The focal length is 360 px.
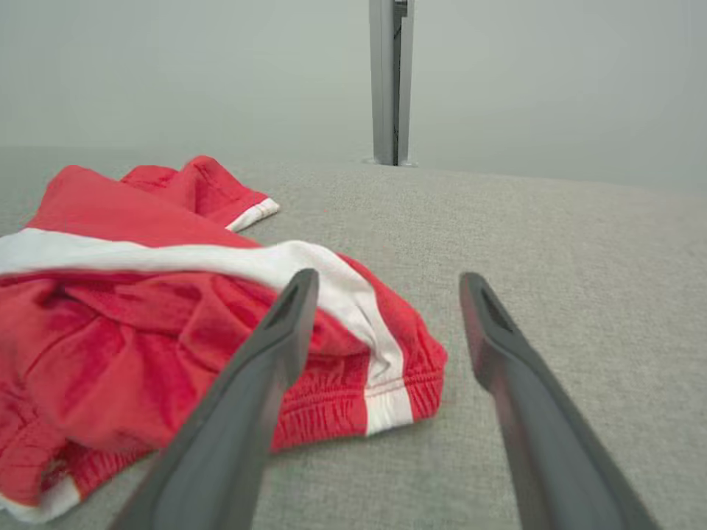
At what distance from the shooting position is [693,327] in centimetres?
17.4

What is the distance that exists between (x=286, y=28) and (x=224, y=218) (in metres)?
0.445

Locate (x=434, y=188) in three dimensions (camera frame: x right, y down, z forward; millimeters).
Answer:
(73, -69, 317)

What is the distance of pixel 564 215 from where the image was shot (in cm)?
27.1

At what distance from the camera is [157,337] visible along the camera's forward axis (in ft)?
0.546

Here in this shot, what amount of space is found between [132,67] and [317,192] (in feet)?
1.924

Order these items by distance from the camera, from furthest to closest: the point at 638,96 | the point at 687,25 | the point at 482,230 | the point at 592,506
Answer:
1. the point at 638,96
2. the point at 687,25
3. the point at 482,230
4. the point at 592,506

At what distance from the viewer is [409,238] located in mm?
248

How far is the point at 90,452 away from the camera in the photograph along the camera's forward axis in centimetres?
14.4

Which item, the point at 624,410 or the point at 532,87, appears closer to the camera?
the point at 624,410

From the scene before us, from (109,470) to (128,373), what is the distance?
0.037 m

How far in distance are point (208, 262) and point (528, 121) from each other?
1.797 feet

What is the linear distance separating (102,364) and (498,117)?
582 mm

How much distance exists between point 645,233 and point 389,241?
195 mm

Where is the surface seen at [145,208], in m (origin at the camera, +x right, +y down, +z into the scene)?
(-0.122, -0.033, 0.223)

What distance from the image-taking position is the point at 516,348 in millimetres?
75

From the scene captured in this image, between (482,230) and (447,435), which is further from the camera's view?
(482,230)

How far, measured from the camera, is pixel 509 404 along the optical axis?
69mm

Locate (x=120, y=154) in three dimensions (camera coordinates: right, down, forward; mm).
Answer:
(-263, -126, 428)

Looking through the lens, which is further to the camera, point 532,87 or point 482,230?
point 532,87

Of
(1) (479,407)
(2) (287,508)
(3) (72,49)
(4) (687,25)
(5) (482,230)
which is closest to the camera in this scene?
(2) (287,508)

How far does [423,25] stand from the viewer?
500 millimetres

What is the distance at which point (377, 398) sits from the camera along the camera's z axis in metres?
0.151
